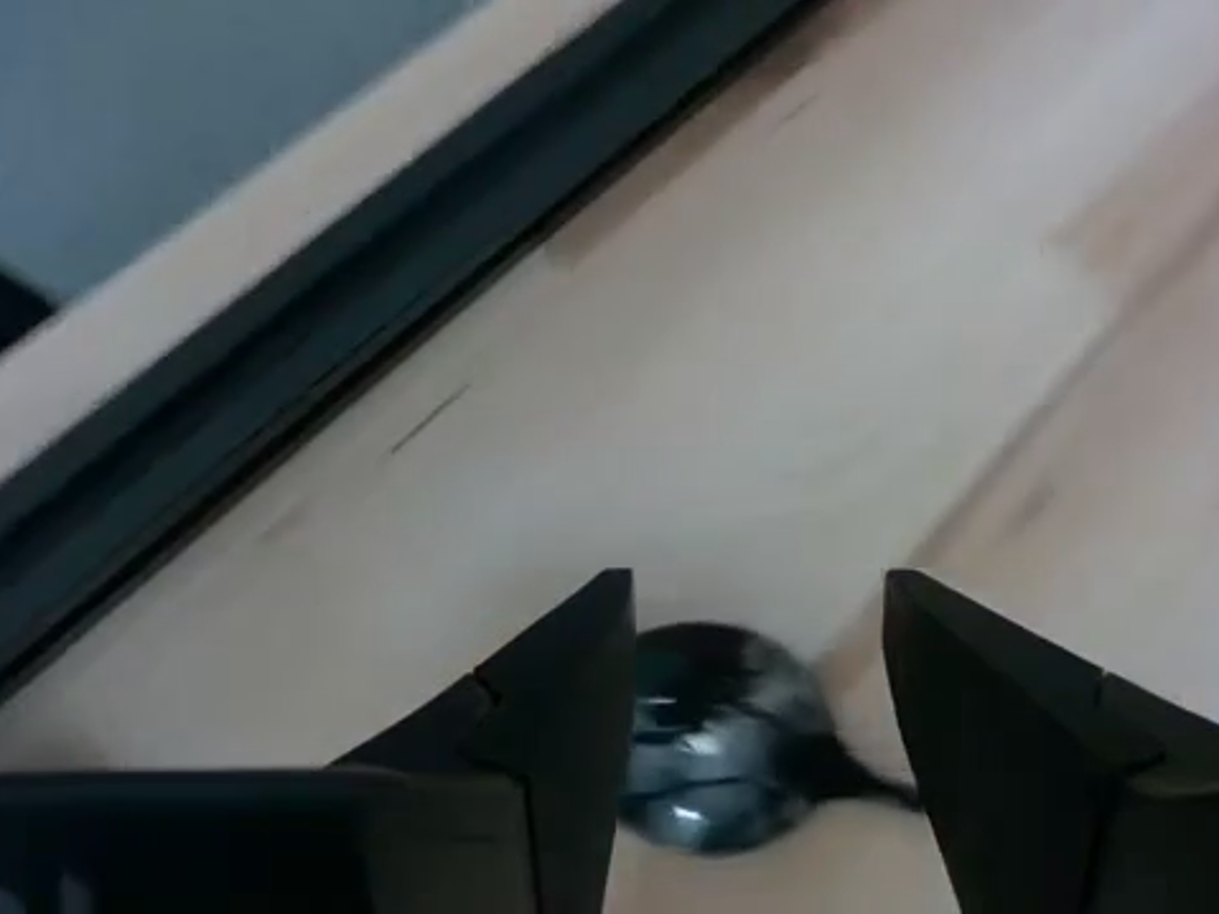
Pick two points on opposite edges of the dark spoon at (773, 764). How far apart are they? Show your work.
Physical span ≈ 3.2 cm
Endpoints: (765, 843), (785, 648)
Apparent span = √((785 − 765)² + (843 − 648)²) = 196 px
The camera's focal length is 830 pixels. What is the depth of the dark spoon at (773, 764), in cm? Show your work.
Distance from the camera = focal length × physical span / apparent span = 830 × 3.2 / 196 = 13.6 cm
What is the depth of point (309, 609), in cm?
14.3
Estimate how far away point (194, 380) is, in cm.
13.2
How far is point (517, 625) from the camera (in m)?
0.15
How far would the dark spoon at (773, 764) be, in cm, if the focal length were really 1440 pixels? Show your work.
Distance from the camera = focal length × physical span / apparent span = 1440 × 3.2 / 196 = 23.5 cm
